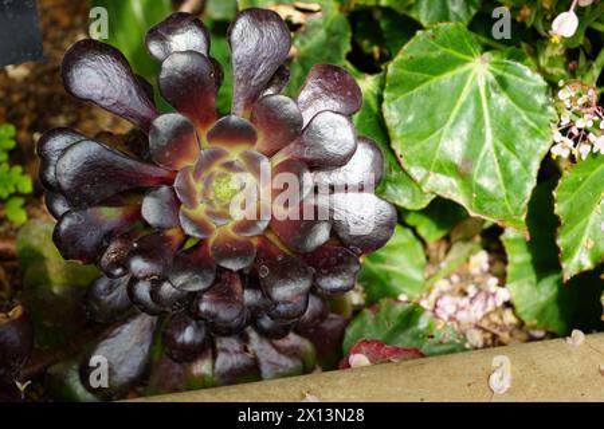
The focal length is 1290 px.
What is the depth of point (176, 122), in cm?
65.3
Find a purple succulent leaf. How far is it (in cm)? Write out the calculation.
Position in the image: (104, 173)
Endpoints: (57, 172), (173, 174)
Span in the image = sqrt((173 - 57)^2 + (174 - 172)^2) = 116 px
Physical span: about 6.0 cm
Depth = focal length * physical span / span in the image = 1290 * 6.0 / 116 = 66.7 cm
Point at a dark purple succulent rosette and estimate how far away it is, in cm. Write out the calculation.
Position in the image: (199, 182)
Endpoints: (48, 132), (387, 239)
Span in the image = sqrt((387 - 48)^2 + (239 - 132)^2) = 355 px
Physical span: about 18.7 cm
Depth = focal length * physical span / span in the image = 1290 * 18.7 / 355 = 68.0 cm
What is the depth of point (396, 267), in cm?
86.3
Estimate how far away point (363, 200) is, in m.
0.69
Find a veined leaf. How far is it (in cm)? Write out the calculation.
Position in the image: (467, 124)
Endpoints: (414, 38), (524, 225)
Span in the image = sqrt((524 - 414)^2 + (225 - 38)^2) = 217 px
Physical span: about 13.2 cm
Depth = focal length * physical span / span in the image = 1290 * 13.2 / 217 = 78.5 cm
